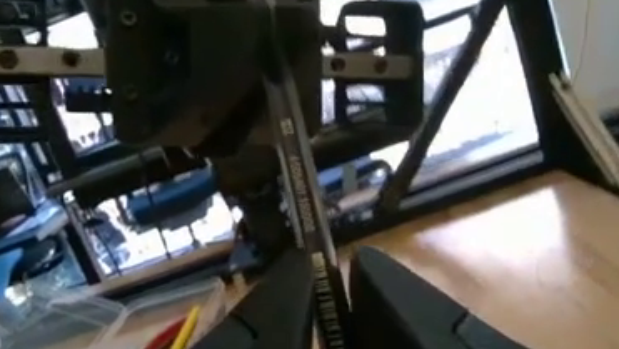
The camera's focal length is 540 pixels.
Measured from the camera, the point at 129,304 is 72.6 cm away.
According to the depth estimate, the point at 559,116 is 65.9 cm from the camera.
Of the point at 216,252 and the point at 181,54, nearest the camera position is the point at 181,54.
